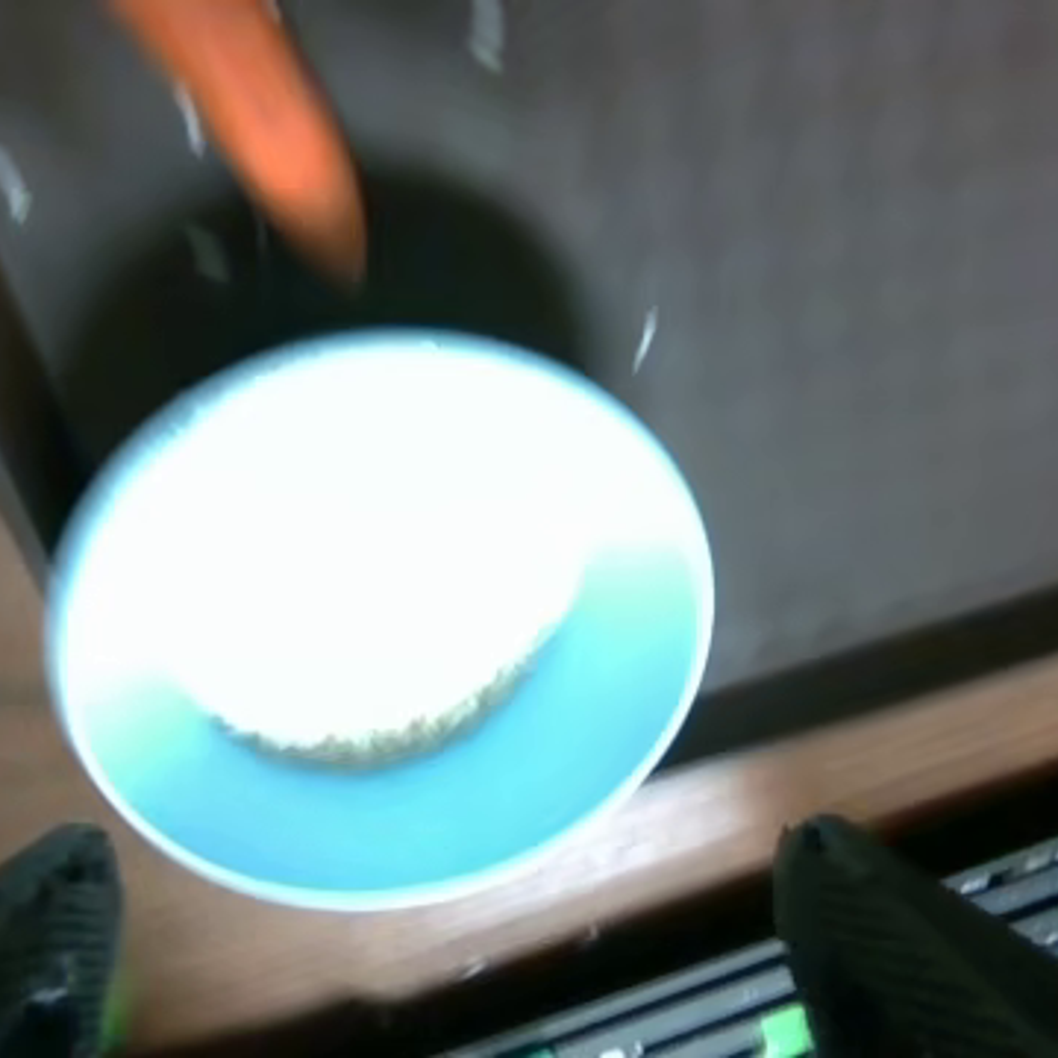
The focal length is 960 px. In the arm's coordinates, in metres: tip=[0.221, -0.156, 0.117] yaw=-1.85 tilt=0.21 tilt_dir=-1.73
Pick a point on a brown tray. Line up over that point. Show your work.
Brown tray: pixel (988, 421)
Going straight down, the gripper lands at: (334, 465)
Error right in the picture ≈ 0.160 m
Error up in the picture ≈ -0.001 m
Picture right, in the arm's axes = (cos(yaw), sin(yaw)) = (cos(-1.85), sin(-1.85)) = (-0.276, -0.961)
Picture up, in the arm's axes = (-sin(yaw), cos(yaw)) = (0.961, -0.276)
Move = error right · picture right + error up · picture up = 0.160 · (-0.276, -0.961) + (-0.001) · (0.961, -0.276) = (-0.045, -0.153) m
New position = tip + move = (0.221, -0.156) + (-0.045, -0.153) = (0.176, -0.309) m
Length of the move = √((-0.045)² + (-0.153)²) = 0.159 m
Lined up before moving (within 0.02 m)? 0.159 ≥ 0.02, so no
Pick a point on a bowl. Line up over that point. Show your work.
Bowl: pixel (348, 839)
Going straight down, the gripper lands at: (334, 465)
Error right in the picture ≈ -0.002 m
Error up in the picture ≈ -0.080 m
Picture right, in the arm's axes = (cos(yaw), sin(yaw)) = (cos(-1.85), sin(-1.85)) = (-0.276, -0.961)
Picture up, in the arm's axes = (-sin(yaw), cos(yaw)) = (0.961, -0.276)
Move = error right · picture right + error up · picture up = -0.002 · (-0.276, -0.961) + (-0.080) · (0.961, -0.276) = (-0.076, 0.024) m
New position = tip + move = (0.221, -0.156) + (-0.076, 0.024) = (0.145, -0.132) m
Length of the move = √((-0.076)² + 0.024²) = 0.080 m
Lined up before moving (within 0.02 m)? 0.080 ≥ 0.02, so no
